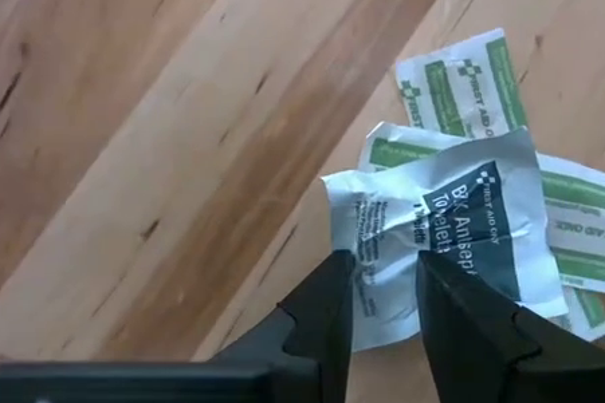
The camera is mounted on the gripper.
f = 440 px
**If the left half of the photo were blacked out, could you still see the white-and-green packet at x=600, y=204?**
yes

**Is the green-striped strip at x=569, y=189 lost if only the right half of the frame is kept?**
no

